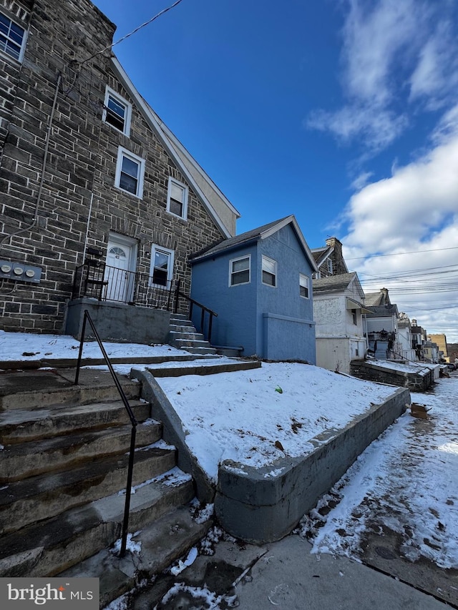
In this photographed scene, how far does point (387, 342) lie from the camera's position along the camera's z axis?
2073 centimetres

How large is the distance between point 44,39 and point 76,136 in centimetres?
282

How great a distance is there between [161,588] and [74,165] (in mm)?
9963

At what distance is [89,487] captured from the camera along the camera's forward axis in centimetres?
239

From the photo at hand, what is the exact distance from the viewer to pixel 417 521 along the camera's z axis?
285 cm

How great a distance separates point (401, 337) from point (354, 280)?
14.0 meters

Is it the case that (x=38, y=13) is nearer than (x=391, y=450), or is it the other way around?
(x=391, y=450)

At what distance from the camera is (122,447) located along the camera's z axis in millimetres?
2963

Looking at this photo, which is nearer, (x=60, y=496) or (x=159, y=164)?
(x=60, y=496)

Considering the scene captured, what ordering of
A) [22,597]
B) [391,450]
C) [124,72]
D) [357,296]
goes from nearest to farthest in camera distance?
[22,597], [391,450], [124,72], [357,296]

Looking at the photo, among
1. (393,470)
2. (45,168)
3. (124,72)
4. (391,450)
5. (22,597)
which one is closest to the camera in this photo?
(22,597)

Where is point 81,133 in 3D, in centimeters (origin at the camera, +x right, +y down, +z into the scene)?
(-470, -546, 869)

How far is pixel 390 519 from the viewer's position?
287 centimetres

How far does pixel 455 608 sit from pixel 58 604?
8.54 ft

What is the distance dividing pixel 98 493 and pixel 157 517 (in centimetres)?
57

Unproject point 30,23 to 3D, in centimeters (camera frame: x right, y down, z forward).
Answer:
(-585, -831, 805)

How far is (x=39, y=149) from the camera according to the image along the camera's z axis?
771 centimetres

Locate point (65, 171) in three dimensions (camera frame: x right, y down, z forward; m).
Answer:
(-4.89, -3.98, 8.18)

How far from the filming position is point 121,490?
2.57 m

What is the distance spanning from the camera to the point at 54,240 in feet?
25.4

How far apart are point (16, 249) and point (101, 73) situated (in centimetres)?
729

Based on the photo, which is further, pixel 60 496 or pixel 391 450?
pixel 391 450

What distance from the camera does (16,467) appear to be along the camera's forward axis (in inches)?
91.7
